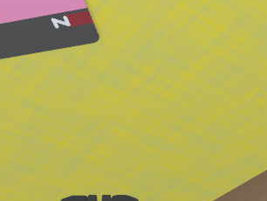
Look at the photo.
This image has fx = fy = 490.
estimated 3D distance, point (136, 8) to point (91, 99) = 6 cm
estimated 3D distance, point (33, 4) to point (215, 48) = 8 cm
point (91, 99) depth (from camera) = 24 cm
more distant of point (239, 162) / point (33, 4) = Point (239, 162)
